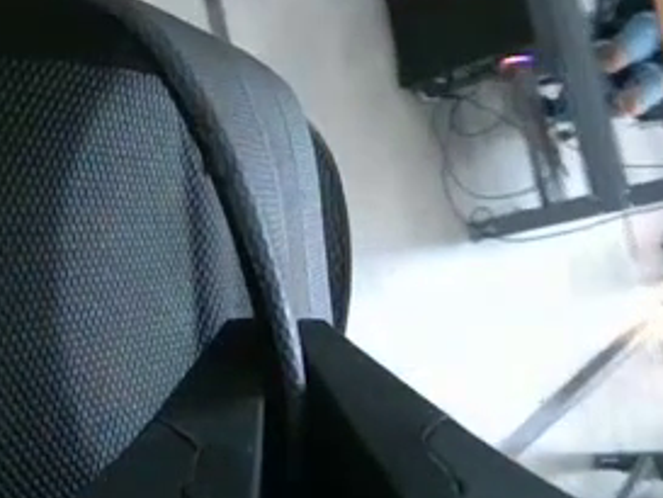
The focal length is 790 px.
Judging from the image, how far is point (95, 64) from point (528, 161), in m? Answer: 3.42 m.
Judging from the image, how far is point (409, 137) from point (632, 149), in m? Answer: 0.89 m.
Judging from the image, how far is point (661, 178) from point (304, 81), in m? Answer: 1.45 m.
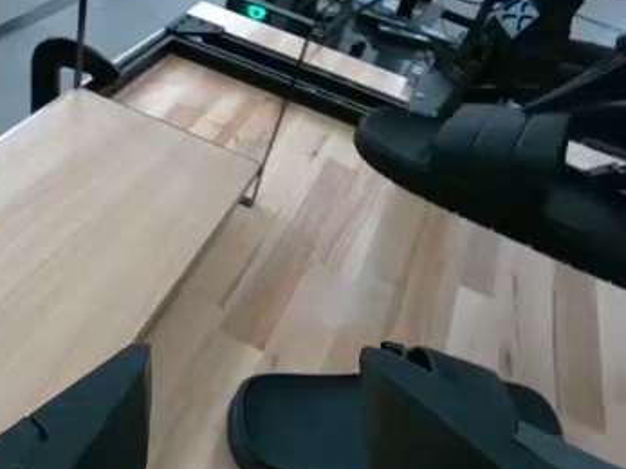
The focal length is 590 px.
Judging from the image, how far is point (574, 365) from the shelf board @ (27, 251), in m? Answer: 0.46 m.
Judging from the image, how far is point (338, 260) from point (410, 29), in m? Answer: 2.24 m.
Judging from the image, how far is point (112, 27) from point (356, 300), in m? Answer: 2.63 m.
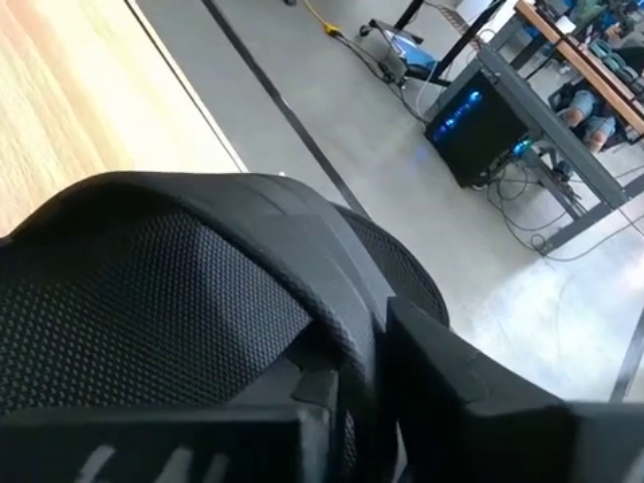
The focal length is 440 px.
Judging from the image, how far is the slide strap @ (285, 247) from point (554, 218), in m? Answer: 3.22 m.
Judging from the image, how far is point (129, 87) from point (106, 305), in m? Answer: 0.13 m.
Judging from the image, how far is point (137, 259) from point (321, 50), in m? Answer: 2.79 m.
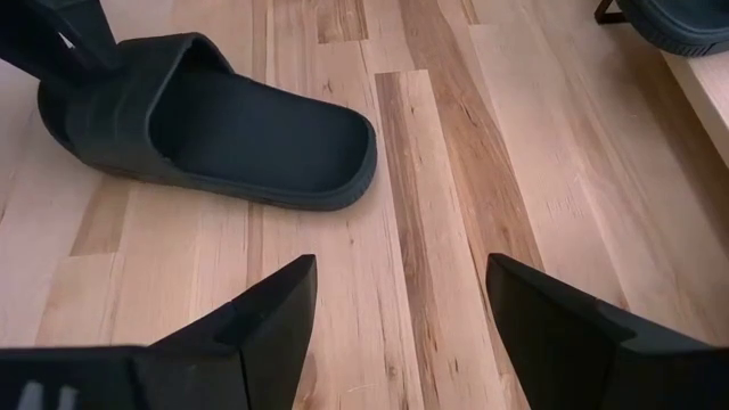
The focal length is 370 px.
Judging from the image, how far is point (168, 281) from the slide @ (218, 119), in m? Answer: 0.11 m.
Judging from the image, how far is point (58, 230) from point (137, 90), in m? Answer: 0.12 m.
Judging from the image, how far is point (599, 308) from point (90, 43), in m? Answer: 0.26 m.
